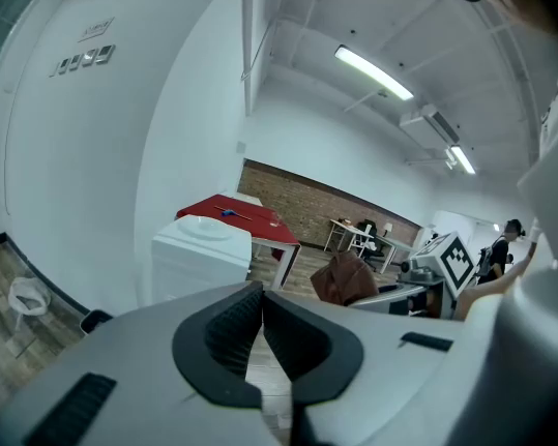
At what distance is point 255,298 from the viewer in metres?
0.099

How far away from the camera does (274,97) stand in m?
2.449

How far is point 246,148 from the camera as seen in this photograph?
2641 millimetres

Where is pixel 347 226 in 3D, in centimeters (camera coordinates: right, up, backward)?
(137.5, -6.9, -305.9)

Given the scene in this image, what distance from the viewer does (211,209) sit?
1.130 m

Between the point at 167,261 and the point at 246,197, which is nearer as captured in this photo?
the point at 167,261

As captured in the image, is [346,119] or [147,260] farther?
[346,119]

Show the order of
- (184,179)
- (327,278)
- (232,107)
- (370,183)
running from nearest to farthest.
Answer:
(327,278)
(184,179)
(232,107)
(370,183)

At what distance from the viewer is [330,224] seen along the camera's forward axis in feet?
11.054

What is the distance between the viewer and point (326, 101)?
8.555 feet

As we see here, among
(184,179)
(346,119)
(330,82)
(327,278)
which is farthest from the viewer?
(346,119)

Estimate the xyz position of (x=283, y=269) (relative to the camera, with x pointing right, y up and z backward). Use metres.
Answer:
(0.032, -0.332, -1.094)

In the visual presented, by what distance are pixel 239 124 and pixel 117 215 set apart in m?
2.177

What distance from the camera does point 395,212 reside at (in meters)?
3.503

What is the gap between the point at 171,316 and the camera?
0.188ft

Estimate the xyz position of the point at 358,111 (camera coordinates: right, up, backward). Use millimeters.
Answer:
(1723, 2289, -2673)

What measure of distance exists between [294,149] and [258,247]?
1932 mm

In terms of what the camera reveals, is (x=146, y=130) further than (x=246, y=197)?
No

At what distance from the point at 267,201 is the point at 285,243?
2140 mm

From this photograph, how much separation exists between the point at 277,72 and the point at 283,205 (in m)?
2.575

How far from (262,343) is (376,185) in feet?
11.919

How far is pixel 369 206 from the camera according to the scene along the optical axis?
132.94 inches

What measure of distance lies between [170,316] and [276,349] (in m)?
0.072
